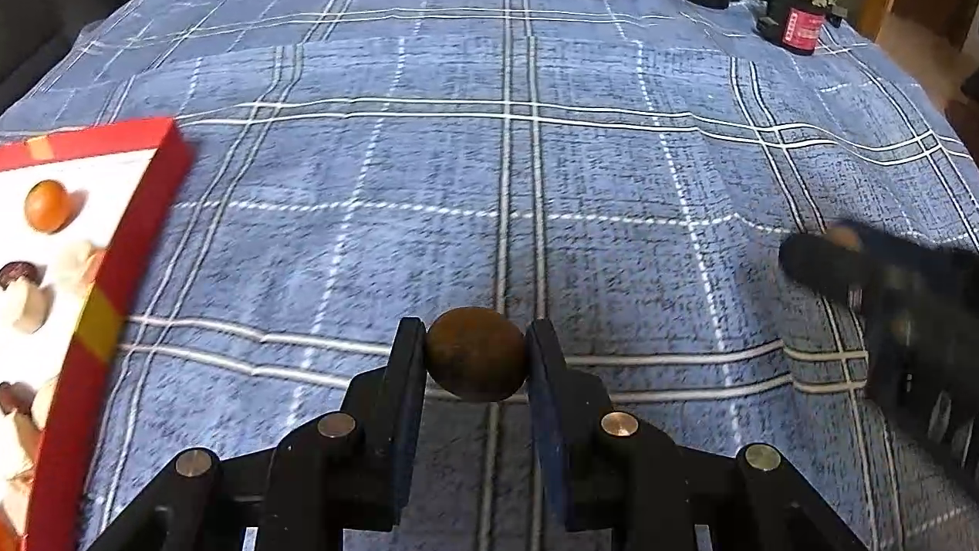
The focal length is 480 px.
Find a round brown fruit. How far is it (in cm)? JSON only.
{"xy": [473, 349], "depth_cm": 10.7}
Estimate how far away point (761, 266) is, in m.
0.184
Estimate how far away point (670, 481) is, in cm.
6.1
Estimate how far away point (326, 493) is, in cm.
6.2
